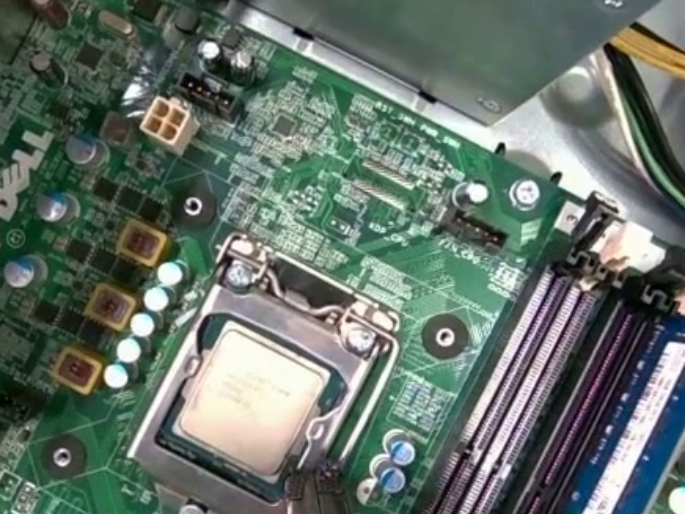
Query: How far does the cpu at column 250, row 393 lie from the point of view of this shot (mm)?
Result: 157
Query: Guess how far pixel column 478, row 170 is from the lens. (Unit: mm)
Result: 171
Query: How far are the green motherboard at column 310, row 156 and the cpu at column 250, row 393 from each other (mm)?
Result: 64
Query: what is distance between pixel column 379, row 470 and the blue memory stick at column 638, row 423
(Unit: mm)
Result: 63
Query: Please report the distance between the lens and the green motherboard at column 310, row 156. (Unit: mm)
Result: 167
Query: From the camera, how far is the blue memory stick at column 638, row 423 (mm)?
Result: 151
